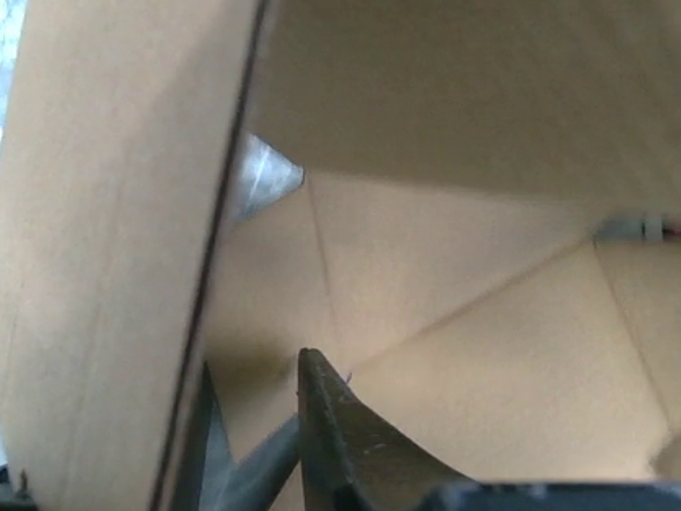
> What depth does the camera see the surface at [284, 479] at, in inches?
The surface at [284, 479] sits about 6.2 in away.
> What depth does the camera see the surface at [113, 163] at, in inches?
The surface at [113, 163] sits about 2.6 in away.
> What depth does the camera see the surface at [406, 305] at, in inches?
The surface at [406, 305] sits about 7.1 in away.
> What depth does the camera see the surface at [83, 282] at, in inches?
The surface at [83, 282] sits about 2.7 in away.
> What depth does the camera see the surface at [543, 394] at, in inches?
The surface at [543, 394] sits about 7.8 in away.
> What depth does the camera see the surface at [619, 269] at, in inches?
The surface at [619, 269] sits about 8.8 in away.
